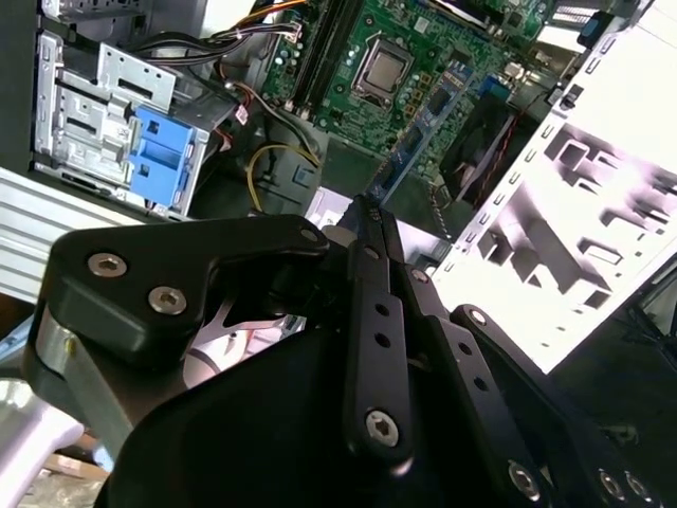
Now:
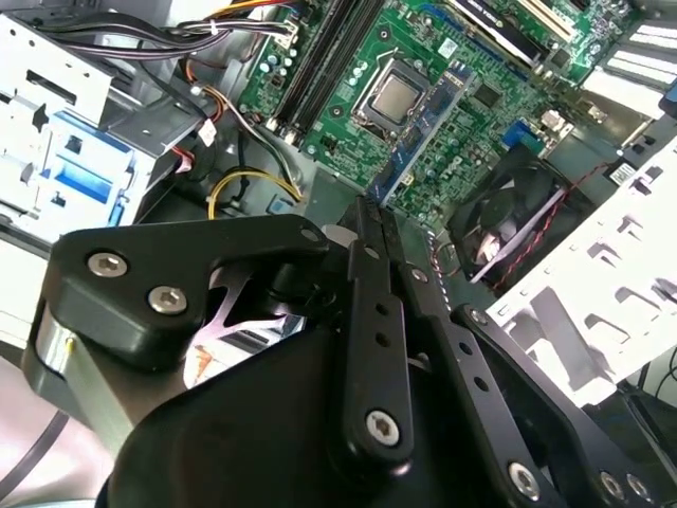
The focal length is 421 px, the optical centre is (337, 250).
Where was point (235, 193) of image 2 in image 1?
[265, 168]
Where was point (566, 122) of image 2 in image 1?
[525, 70]
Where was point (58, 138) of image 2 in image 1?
[141, 125]
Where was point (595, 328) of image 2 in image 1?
[588, 253]
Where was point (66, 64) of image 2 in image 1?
[144, 70]
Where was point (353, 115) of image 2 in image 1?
[353, 90]
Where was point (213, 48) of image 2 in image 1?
[238, 50]
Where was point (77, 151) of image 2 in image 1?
[155, 132]
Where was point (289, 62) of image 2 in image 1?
[297, 54]
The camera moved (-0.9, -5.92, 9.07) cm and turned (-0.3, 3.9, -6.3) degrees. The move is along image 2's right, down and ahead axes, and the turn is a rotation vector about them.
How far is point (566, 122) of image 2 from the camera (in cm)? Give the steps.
Same point in image 1: (525, 70)
Lens distortion: small
With the camera's turn undone = (525, 70) rotated by (0.3, -3.9, 6.3) degrees = (510, 92)
Disparity in x = 510 - 566 = -56 px
Pixels from centre = 510 - 337 = 173 px
Depth = (focal length * move right - pixels from centre * move ahead) / disparity = (421 * (-0.9) - 173 * 9.07) / (-56) = (-378.9 - 1569.11) / (-56) = -1948.01 / (-56) = 34.8 cm
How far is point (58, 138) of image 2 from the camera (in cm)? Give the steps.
Same point in image 1: (141, 125)
Lens distortion: small
With the camera's turn undone = (141, 125) rotated by (0.3, -3.9, 6.3) degrees = (120, 95)
Disparity in x = 120 - 58 = 62 px
Pixels from centre = 120 - 337 = -217 px
Depth = (focal length * move right - pixels from centre * move ahead) / disparity = (421 * (-0.9) - (-217) * 9.07) / 62 = (-378.9 - (-1968.19)) / 62 = 1589.29 / 62 = 25.6 cm
